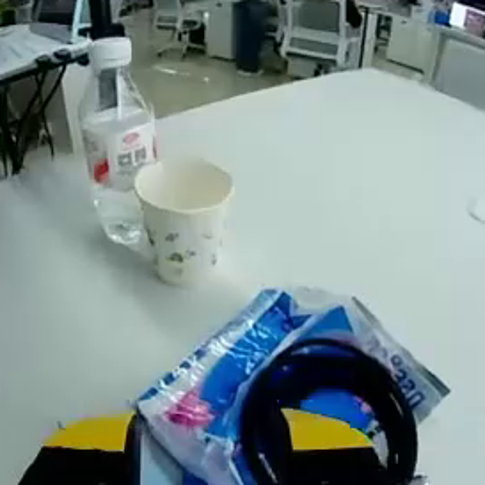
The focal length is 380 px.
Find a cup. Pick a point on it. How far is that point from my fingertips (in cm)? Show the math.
Where the fingertips would meet: at (227, 400), depth ~ 12.8 cm
Cup: at (185, 194), depth ~ 29.3 cm
Ahead = object depth - fingertip depth = 29.3 - 12.8 = 16.5 cm
Right of the fingertips ~ -1.9 cm
Down from the fingertips ~ -9.7 cm
Distance = sqrt(ahead**2 + right**2 + down**2) = sqrt(16.5**2 + (-1.9)**2 + (-9.7)**2) = 19.2 cm
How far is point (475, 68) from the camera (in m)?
0.76
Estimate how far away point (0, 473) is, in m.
0.18
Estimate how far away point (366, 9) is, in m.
2.67
